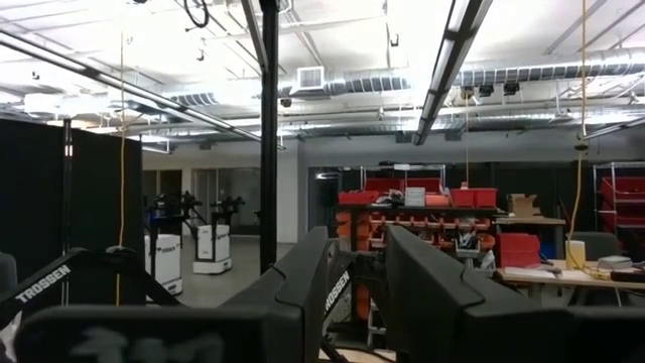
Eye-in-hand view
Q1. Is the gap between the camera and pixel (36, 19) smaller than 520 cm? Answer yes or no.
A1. yes

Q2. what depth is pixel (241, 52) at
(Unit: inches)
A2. I'd estimate 143.2 in.

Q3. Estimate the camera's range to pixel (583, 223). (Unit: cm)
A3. 450.2 cm from the camera.

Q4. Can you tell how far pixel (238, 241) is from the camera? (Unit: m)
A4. The camera is 5.472 m from pixel (238, 241).

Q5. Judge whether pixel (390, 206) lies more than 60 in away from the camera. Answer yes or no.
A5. yes

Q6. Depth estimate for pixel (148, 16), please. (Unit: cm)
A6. Somewhere near 301.7 cm.

